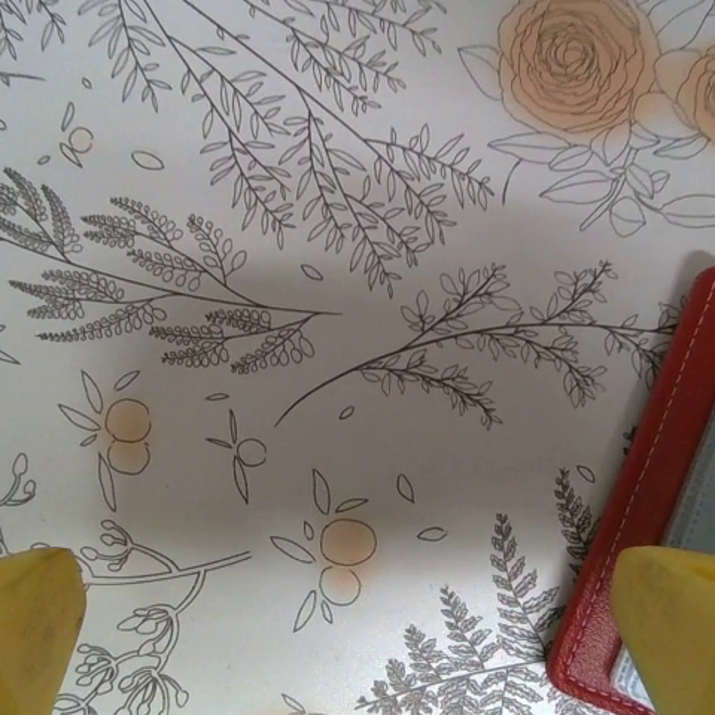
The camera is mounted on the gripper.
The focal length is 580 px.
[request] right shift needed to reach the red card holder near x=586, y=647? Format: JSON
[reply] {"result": true}
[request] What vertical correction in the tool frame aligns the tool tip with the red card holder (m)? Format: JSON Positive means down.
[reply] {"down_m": 0.044}
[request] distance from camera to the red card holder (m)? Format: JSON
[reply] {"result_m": 0.131}
